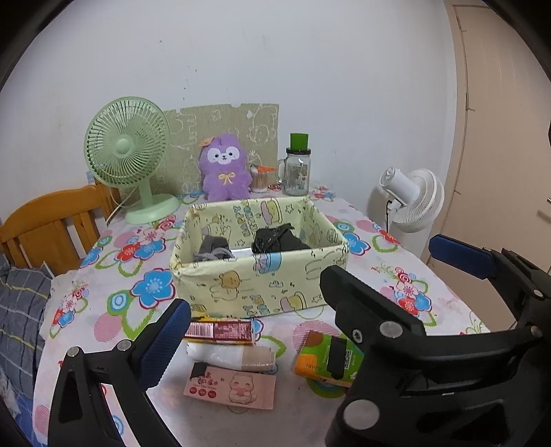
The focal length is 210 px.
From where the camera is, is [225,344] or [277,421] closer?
[277,421]

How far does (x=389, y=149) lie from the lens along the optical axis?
78.2cm

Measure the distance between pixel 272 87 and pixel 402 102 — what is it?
0.598m

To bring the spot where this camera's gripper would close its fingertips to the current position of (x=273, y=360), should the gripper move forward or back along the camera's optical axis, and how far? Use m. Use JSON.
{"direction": "forward", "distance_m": 0.063}

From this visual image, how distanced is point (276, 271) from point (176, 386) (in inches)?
6.69

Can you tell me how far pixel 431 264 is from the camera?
114.4cm

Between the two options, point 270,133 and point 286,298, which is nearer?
point 286,298

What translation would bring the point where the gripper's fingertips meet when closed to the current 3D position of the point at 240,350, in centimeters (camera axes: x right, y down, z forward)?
(-3.9, 8.2, 7.0)

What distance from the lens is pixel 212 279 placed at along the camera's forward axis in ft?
0.650

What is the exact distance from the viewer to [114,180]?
14.39 inches

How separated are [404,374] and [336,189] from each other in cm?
83.8

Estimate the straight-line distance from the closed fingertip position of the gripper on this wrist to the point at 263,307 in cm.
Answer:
12.1

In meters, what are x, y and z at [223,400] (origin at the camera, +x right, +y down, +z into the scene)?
(-0.052, 0.153, 0.155)

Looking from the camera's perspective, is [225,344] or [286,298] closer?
[225,344]

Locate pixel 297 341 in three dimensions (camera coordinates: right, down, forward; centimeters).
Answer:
(2.3, 11.9, 22.8)

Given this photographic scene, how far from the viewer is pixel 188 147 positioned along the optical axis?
22.63 inches

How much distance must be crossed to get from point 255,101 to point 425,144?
2.870 feet

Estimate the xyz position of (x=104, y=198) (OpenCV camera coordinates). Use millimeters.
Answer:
(-562, -135, 506)

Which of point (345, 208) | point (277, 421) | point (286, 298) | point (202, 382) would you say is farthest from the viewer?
point (345, 208)

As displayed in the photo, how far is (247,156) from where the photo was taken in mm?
650

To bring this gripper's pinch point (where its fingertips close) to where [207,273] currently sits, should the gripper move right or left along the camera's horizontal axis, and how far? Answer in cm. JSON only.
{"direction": "left", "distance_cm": 6.6}

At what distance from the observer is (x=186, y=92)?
0.478 m

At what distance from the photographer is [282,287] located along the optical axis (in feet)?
0.755

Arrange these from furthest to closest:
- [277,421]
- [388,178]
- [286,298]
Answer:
[388,178], [286,298], [277,421]

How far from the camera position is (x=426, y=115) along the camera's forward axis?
2.376 ft

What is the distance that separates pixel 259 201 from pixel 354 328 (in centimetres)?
28.7

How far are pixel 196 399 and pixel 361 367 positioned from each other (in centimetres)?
20.0
